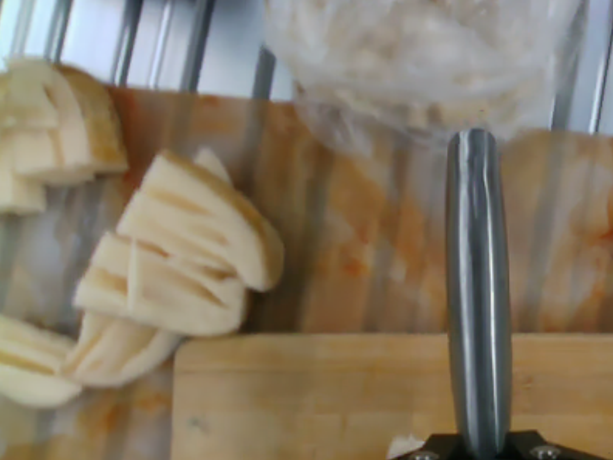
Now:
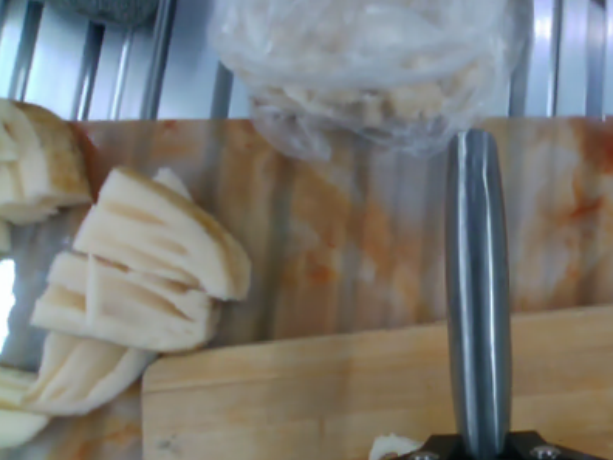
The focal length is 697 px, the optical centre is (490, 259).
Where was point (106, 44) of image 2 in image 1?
[146, 5]
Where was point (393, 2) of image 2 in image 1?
[453, 16]
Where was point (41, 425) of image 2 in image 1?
[75, 392]
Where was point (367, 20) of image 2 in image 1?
[426, 36]
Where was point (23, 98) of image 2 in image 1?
[60, 53]
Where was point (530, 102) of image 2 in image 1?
[573, 116]
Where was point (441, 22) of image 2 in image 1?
[499, 44]
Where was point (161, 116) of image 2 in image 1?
[202, 90]
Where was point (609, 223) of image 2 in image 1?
out of view
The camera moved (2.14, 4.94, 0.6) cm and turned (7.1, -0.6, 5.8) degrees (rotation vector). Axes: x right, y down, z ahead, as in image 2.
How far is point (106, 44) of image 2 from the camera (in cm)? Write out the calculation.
Same point in image 1: (146, 5)
Lens distortion: small
Corrected for the turn = (146, 5) rotated by (-7.1, 0.6, -5.8) degrees = (147, 134)
Shift in y = 134 - 44 = 90 px
Pixels from centre = 134 - 259 = -125 px
Depth = (focal length * move down - pixels from centre * move ahead) / shift = (697 * 4.94 - (-125) * 0.6) / 90 = (3443.18 - (-75)) / 90 = 3518.18 / 90 = 39.1 cm
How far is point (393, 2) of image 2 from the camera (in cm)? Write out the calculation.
Same point in image 1: (453, 16)
Lens distortion: small
Corrected for the turn = (453, 16) rotated by (-7.1, 0.6, -5.8) degrees = (442, 114)
Shift in y = 114 - 2 = 112 px
Pixels from centre = 114 - 259 = -145 px
Depth = (focal length * move down - pixels from centre * move ahead) / shift = (697 * 4.94 - (-145) * 0.6) / 112 = (3443.18 - (-87)) / 112 = 3530.18 / 112 = 31.5 cm
